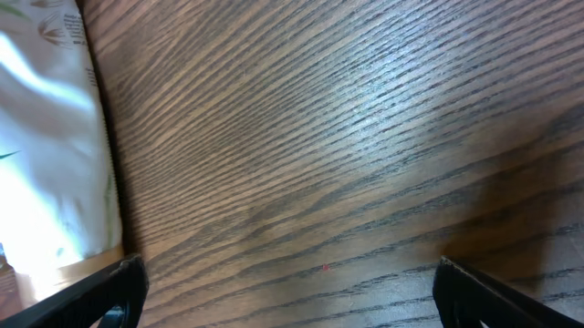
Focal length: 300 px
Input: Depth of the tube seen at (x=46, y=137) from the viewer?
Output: around 14.9 cm
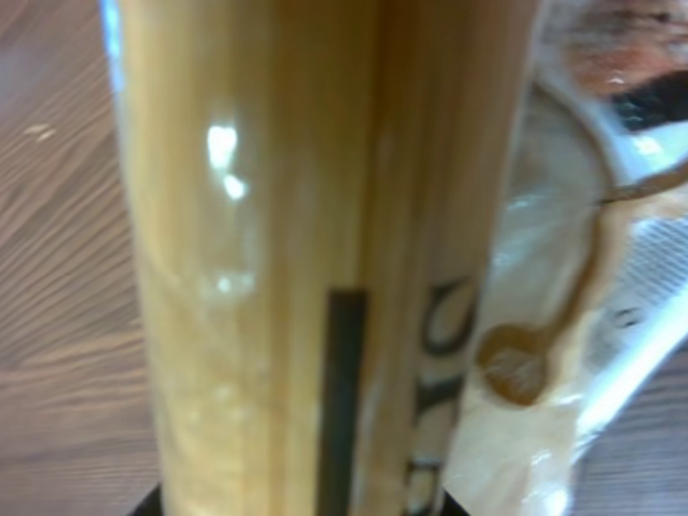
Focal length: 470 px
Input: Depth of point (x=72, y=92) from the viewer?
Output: around 27.7 cm
